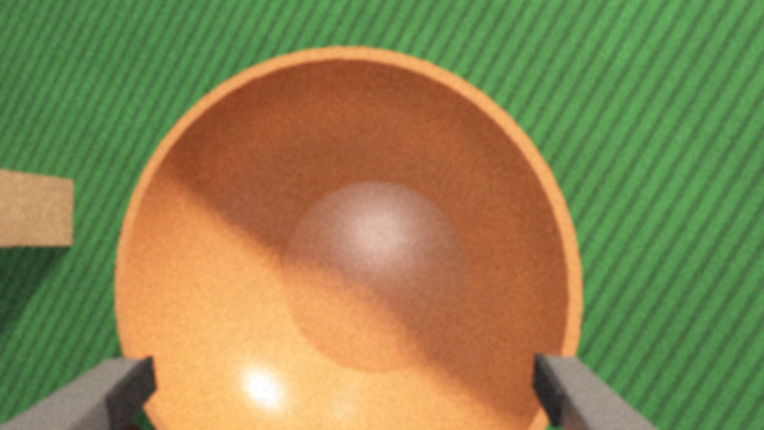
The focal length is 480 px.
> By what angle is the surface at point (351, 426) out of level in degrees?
41
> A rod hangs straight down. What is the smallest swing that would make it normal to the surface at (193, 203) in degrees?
67
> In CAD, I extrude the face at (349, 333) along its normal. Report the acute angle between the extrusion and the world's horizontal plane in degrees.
90
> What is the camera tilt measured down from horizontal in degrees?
75
